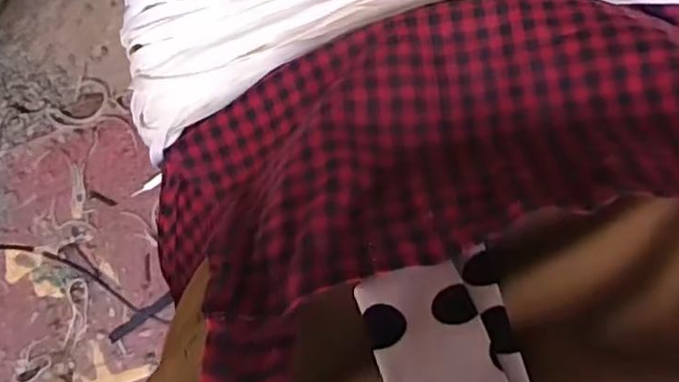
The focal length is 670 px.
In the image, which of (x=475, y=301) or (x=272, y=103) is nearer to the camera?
(x=475, y=301)

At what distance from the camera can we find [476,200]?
0.782 ft

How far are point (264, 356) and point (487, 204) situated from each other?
0.09 metres

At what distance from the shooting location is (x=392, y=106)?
0.28 metres

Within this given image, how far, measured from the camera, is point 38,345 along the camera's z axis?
0.86m

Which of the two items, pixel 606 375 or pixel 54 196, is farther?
pixel 54 196

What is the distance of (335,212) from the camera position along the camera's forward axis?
246 millimetres

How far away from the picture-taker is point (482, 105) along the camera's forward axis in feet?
0.92

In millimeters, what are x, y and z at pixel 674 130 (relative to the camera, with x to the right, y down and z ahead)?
(125, -23, 252)

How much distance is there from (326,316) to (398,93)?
10.6cm

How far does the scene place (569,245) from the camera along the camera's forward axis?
212 mm

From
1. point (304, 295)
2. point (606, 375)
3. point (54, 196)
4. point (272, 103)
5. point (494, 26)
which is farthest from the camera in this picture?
point (54, 196)

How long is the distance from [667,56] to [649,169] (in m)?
0.06

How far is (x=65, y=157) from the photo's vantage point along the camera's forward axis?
0.80 metres

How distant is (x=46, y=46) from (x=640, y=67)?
0.72 m

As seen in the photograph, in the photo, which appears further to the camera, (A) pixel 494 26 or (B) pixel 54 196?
(B) pixel 54 196

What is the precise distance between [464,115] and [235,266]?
11.3 cm

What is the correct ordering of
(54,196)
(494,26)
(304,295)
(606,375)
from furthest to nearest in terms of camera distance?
(54,196) > (494,26) > (304,295) > (606,375)

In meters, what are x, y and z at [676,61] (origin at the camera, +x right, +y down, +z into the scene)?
(0.132, -0.051, 0.261)

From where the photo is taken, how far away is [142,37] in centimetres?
37.6

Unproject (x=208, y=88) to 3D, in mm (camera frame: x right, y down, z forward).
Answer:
(-72, -57, 362)

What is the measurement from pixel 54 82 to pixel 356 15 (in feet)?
1.91

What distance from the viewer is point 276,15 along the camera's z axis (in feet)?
1.15
